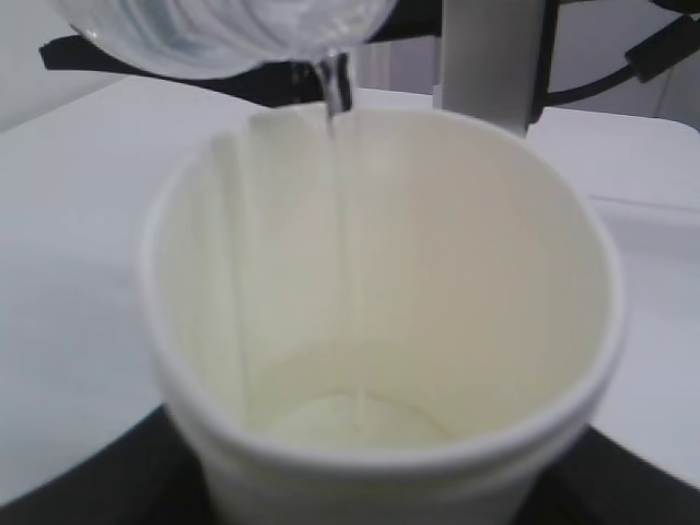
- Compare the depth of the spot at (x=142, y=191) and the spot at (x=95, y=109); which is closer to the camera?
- the spot at (x=142, y=191)
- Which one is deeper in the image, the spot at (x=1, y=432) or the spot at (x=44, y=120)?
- the spot at (x=44, y=120)
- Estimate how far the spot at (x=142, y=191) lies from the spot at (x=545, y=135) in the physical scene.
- around 33.7 cm
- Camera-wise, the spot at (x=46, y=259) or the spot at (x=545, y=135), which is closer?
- the spot at (x=46, y=259)
